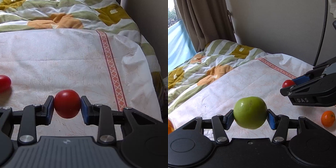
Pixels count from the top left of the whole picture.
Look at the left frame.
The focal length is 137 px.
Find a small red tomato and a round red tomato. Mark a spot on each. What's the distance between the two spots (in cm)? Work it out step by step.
Small red tomato: at (3, 82), depth ≈ 21.6 cm
Round red tomato: at (67, 106), depth ≈ 11.6 cm
Gap across the image ≈ 10.8 cm
Depth gap = 21.6 - 11.6 = 10.0 cm
Total distance = sqrt(gap across the image^2 + depth gap^2) = sqrt(10.8^2 + 10.0^2) = 14.7 cm
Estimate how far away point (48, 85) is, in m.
0.23
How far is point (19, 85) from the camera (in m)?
0.23
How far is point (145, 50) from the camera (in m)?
0.52
